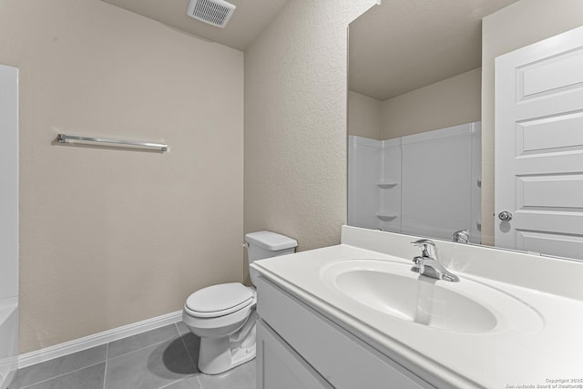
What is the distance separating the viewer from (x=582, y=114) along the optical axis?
1.85 ft

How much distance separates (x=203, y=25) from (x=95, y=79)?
82cm

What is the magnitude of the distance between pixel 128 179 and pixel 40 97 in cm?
63

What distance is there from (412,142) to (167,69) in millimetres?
1772

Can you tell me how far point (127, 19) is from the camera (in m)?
1.62

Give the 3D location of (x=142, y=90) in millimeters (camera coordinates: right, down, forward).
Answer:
(-1048, -731, 1678)

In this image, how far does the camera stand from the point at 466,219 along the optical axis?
779 millimetres

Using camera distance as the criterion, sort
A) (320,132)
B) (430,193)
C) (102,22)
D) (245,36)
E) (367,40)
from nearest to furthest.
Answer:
(430,193)
(367,40)
(320,132)
(102,22)
(245,36)

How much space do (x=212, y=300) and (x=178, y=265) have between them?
2.06ft

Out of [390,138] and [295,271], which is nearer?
[295,271]

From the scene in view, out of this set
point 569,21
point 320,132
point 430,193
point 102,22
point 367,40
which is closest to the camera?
point 569,21

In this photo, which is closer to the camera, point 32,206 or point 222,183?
point 32,206

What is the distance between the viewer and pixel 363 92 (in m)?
1.09

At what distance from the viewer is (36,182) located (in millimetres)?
1381

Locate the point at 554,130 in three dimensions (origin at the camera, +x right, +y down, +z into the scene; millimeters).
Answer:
(664, -161, 602)

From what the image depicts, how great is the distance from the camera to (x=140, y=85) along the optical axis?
167 centimetres

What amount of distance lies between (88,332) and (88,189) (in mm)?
917

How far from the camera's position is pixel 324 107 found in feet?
4.12

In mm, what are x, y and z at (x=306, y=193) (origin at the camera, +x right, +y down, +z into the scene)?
(88, -5, 1394)

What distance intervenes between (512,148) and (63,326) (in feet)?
7.76

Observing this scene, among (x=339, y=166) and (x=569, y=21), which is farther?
(x=339, y=166)

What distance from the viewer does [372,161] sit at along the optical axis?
108 cm

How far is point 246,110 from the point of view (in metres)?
2.06
